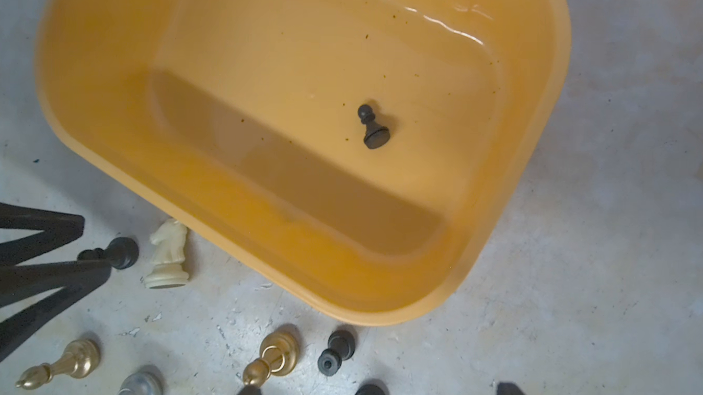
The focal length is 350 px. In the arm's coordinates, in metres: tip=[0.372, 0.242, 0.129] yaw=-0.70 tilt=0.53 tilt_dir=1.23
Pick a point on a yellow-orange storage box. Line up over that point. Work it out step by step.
Yellow-orange storage box: pixel (319, 21)
Going straight down, the gripper lands at: (407, 324)
Gap right in the image ~ -0.063 m
Gap up in the image ~ 0.149 m
Image right, in the arm's axes = (cos(yaw), sin(yaw)) = (cos(-0.70), sin(-0.70)) = (0.765, -0.644)
Image up, in the arm's axes = (-sin(yaw), cos(yaw)) = (0.644, 0.765)
Move = gap right * image right + gap up * image up = -0.063 * (0.765, -0.644) + 0.149 * (0.644, 0.765) = (0.048, 0.155) m
Goal = tip + move = (0.372, 0.242) + (0.048, 0.155) = (0.420, 0.397) m
Length of the move = sqrt(0.048**2 + 0.155**2) = 0.162 m
Lined up before the move (within 0.02 m)? 0.162 >= 0.02, so no
